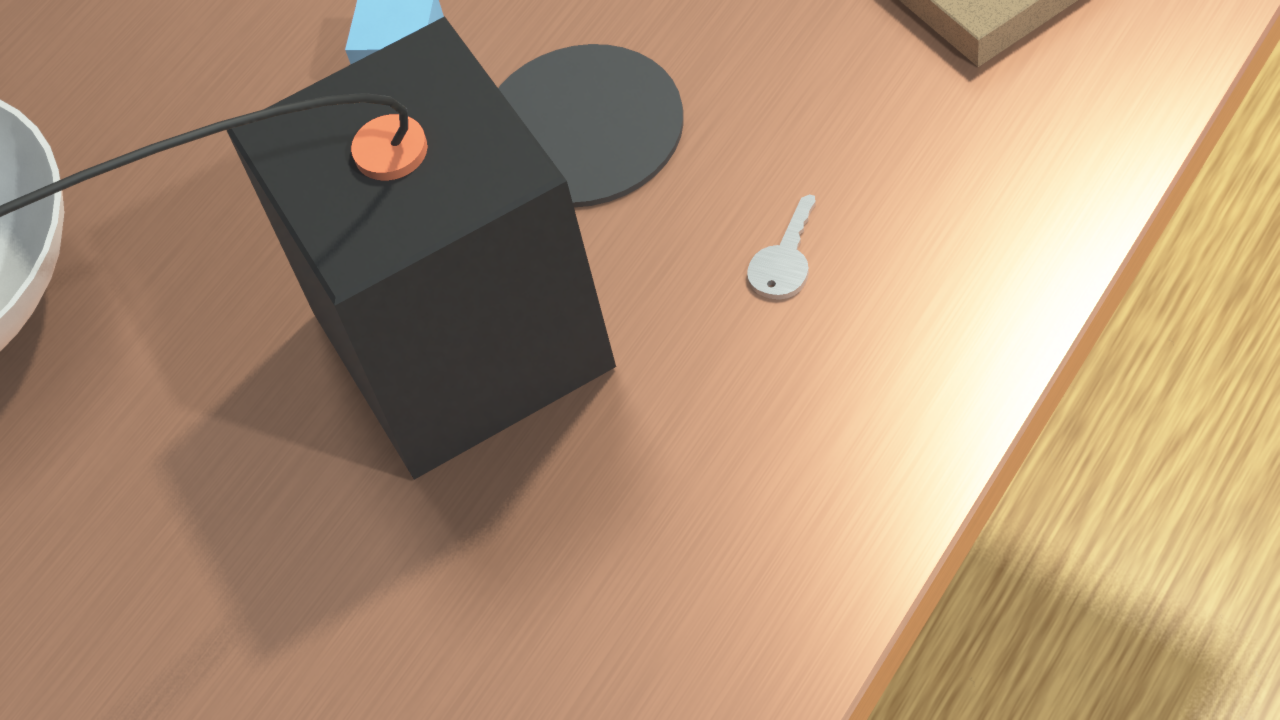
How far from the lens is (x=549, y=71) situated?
1007mm

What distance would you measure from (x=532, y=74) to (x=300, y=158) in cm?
21.6

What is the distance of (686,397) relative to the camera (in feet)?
2.94

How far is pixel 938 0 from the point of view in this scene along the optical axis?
3.203 feet

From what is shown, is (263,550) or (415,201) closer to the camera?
(415,201)

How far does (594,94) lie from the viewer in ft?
3.27

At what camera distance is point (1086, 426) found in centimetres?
161.9

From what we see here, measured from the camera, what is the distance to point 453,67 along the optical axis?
2.738ft

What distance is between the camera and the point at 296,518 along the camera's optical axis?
0.89 metres

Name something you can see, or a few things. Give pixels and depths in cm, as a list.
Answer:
- key (783, 259): 92.5 cm

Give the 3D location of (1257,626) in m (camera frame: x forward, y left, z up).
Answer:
(1.507, -0.460, -0.198)

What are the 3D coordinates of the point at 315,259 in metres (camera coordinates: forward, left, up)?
(0.789, 0.127, 0.039)

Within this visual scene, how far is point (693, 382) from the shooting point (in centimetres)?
90.0

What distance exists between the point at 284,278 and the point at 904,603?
0.34 meters

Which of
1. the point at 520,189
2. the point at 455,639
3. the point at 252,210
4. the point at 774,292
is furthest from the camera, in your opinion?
the point at 252,210

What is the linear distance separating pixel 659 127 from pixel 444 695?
0.995 feet

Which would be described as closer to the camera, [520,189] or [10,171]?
[520,189]

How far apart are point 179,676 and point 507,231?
0.24m
